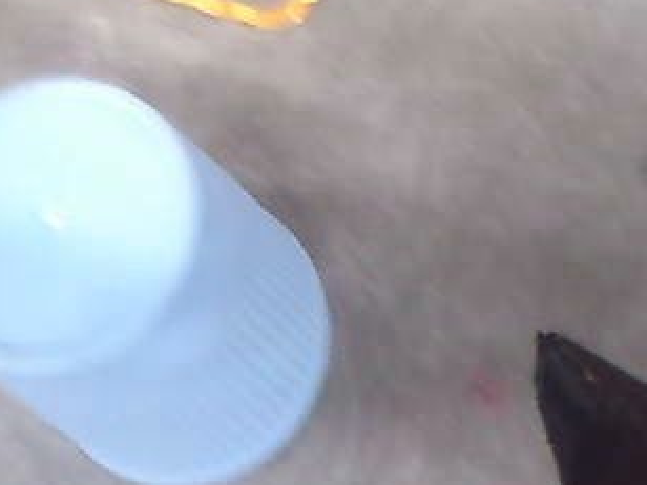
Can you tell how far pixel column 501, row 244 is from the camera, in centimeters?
27.4 centimeters
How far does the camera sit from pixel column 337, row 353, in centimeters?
27.0 centimeters
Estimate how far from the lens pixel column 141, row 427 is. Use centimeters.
20.7 centimeters
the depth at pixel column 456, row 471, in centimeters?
25.9 centimeters
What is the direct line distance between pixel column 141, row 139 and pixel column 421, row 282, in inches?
4.7 inches
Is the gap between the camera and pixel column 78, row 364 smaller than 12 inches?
yes
